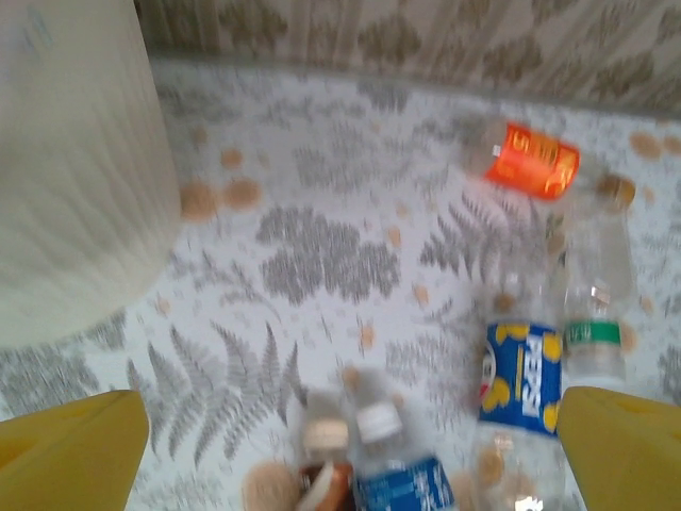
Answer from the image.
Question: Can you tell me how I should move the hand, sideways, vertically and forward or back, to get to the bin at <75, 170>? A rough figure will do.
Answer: 11 centimeters left / 3 centimeters up / 10 centimeters forward.

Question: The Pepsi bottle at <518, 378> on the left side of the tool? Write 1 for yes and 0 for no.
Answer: 0

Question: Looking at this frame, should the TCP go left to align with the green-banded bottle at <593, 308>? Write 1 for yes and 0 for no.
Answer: 0

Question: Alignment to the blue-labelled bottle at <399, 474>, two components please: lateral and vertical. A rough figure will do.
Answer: 3 centimeters right / 16 centimeters down.

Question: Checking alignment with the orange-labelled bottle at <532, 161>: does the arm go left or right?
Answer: Right.

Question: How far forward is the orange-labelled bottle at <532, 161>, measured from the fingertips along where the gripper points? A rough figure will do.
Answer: Approx. 30 centimeters.

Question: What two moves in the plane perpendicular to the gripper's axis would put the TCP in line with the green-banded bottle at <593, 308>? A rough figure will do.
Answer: 20 centimeters right / 11 centimeters down.

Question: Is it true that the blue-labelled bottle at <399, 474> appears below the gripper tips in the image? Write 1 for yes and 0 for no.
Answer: 1.

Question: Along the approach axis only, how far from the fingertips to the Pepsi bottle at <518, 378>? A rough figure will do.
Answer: Approx. 16 centimeters.

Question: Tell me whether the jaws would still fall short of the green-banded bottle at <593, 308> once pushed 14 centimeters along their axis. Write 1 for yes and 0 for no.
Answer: 1

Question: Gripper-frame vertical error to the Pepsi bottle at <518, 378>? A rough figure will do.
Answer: 13 centimeters down.

